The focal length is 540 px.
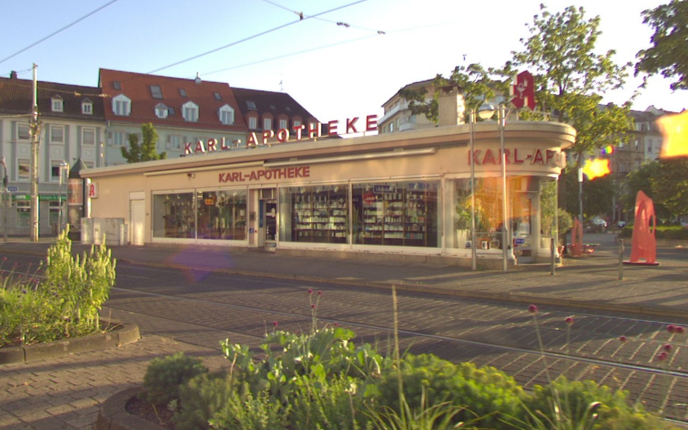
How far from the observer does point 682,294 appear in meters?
11.1

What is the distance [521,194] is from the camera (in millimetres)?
16807

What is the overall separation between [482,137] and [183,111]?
47.3 m

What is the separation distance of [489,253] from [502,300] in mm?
5124

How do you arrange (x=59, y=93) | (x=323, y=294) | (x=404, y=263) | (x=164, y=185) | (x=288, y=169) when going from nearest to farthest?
(x=323, y=294) → (x=404, y=263) → (x=288, y=169) → (x=164, y=185) → (x=59, y=93)

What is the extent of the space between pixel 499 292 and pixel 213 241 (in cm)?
1472

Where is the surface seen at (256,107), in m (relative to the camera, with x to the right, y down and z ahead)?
(-10.76, -12.80, 64.58)

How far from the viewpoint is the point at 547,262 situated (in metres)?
16.7

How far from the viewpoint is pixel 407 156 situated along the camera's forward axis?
1718cm

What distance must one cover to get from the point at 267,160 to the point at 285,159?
87 cm

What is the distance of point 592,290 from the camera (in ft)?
37.7

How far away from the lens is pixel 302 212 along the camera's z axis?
51412 millimetres

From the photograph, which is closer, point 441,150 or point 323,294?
point 323,294

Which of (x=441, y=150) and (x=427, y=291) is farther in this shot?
(x=441, y=150)

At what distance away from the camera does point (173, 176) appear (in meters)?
23.9

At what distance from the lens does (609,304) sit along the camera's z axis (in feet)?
29.9

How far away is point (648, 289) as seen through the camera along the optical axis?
11.6 meters

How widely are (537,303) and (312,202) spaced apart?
130 ft

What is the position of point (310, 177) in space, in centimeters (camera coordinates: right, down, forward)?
(-124, -133, 1936)

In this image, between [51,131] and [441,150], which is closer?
[441,150]

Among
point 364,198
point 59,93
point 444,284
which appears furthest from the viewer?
point 59,93

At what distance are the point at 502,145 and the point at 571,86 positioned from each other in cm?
784

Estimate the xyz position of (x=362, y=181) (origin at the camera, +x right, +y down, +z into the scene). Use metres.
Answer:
(0.59, -1.10, 18.15)
